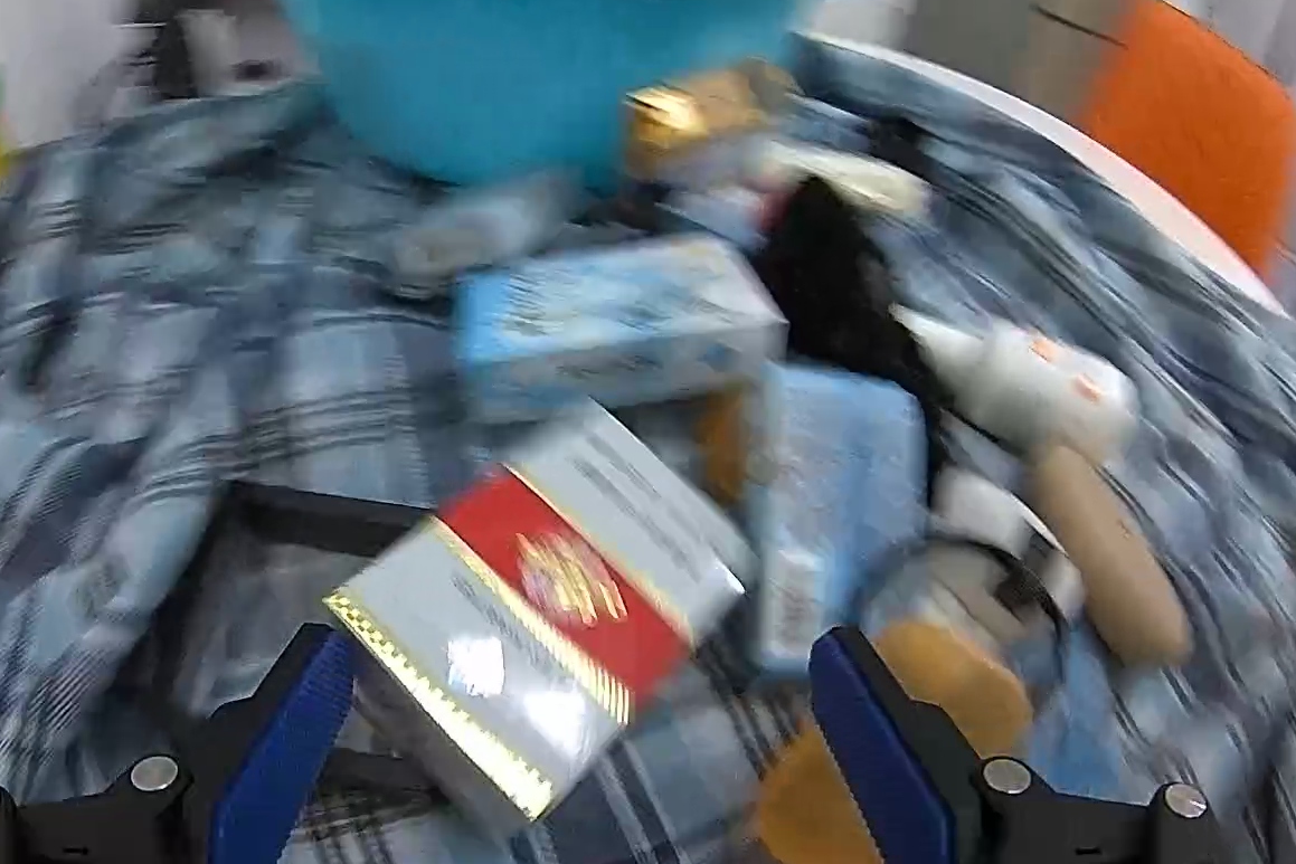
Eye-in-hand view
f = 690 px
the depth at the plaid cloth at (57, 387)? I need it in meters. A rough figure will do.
Somewhere near 0.21 m.

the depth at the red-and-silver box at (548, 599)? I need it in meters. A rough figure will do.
Somewhere near 0.14 m.

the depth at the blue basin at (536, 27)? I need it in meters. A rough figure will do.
Somewhere near 0.20 m.

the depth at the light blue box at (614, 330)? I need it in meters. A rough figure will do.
Somewhere near 0.19 m.

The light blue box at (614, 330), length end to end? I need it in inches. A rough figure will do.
Looks like 4 in.

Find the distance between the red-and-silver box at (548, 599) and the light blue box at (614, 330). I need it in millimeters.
They're about 86 mm apart.

